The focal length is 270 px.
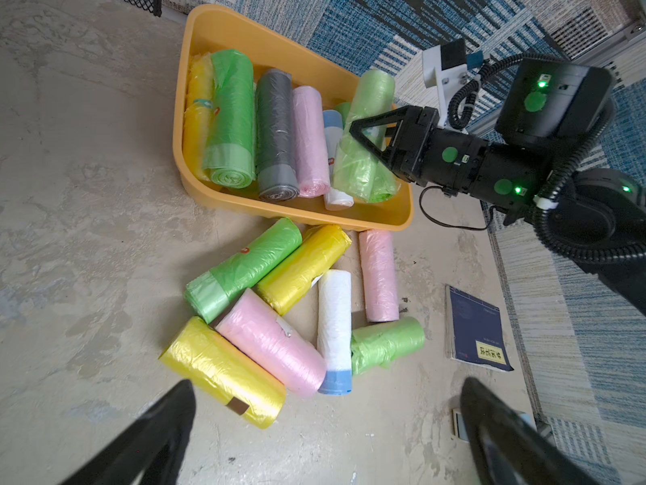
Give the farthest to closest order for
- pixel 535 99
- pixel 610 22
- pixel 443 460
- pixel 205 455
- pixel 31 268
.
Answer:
pixel 610 22 → pixel 443 460 → pixel 205 455 → pixel 31 268 → pixel 535 99

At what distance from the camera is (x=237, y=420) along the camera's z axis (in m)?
0.303

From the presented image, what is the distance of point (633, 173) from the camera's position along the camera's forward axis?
1.690 feet

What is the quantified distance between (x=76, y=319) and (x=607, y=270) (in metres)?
0.462

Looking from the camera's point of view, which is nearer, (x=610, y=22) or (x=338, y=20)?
(x=338, y=20)

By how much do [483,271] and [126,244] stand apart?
0.685 m

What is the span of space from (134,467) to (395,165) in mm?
298

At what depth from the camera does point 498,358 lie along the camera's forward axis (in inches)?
21.75

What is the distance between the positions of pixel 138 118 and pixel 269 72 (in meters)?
0.165

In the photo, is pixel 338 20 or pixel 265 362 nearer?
pixel 265 362

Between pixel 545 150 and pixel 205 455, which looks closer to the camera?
pixel 545 150

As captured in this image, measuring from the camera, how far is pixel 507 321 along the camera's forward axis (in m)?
0.640

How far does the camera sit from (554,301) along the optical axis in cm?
62.3

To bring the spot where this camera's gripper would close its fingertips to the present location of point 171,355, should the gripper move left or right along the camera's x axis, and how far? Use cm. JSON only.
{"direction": "left", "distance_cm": 14.2}

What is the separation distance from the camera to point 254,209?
31.0cm

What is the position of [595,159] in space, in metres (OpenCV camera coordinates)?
(0.586, -0.167, 0.562)

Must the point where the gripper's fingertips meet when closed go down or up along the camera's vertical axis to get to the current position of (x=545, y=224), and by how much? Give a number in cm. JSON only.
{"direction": "up", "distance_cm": 6.3}

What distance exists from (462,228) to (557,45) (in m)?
0.396

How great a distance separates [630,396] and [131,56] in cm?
99.1

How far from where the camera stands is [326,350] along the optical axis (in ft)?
1.132

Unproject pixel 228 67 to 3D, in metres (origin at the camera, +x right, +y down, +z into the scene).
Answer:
(-0.107, -0.188, 0.308)

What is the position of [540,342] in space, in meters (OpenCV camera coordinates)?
(0.525, 0.226, 0.644)

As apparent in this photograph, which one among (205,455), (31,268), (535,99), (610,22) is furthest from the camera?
(610,22)

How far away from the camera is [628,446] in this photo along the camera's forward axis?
52.1cm

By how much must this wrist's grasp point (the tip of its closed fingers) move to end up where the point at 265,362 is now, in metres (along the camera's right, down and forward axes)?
(-0.064, 0.073, 0.202)

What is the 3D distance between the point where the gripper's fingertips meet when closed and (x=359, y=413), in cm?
33.9

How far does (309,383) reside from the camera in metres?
0.308
